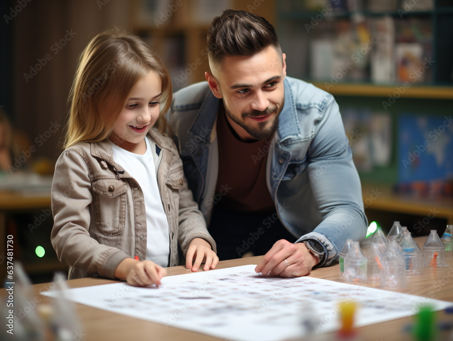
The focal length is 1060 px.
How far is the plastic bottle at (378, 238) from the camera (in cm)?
193.4
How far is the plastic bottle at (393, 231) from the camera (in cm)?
202.7
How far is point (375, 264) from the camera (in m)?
1.861
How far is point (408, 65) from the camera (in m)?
3.193
